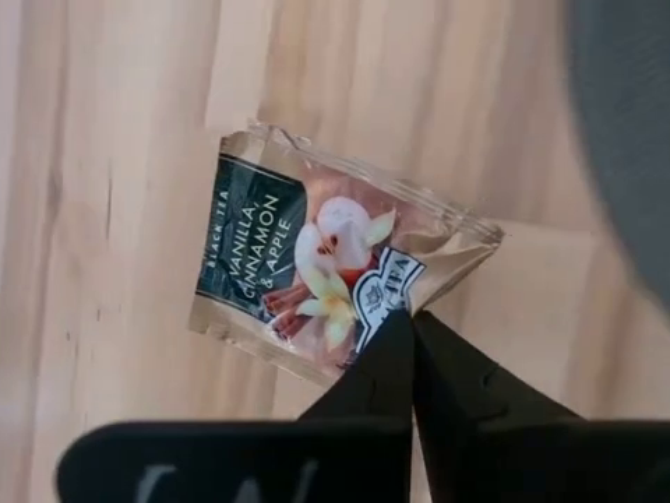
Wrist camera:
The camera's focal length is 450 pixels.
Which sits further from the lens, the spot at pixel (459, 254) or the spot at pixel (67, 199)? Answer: the spot at pixel (67, 199)
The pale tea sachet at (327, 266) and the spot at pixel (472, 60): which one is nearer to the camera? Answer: the pale tea sachet at (327, 266)
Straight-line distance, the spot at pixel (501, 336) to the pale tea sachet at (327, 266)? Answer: 0.091 m
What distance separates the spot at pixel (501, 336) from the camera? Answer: 0.169 m
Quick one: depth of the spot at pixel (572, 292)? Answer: 0.162 m
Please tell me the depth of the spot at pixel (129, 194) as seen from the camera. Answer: 0.201 m
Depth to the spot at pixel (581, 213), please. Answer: 0.160 m
